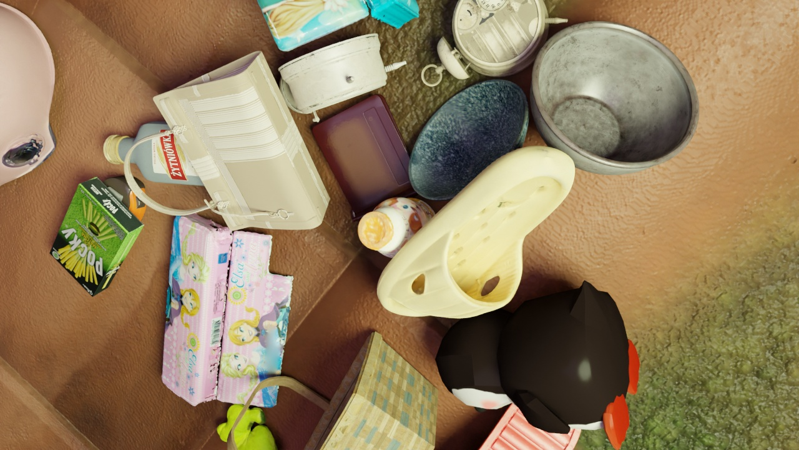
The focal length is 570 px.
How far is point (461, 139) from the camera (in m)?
0.531
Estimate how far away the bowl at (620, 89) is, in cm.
51.2
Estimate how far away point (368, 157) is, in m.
0.615
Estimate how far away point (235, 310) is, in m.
0.660
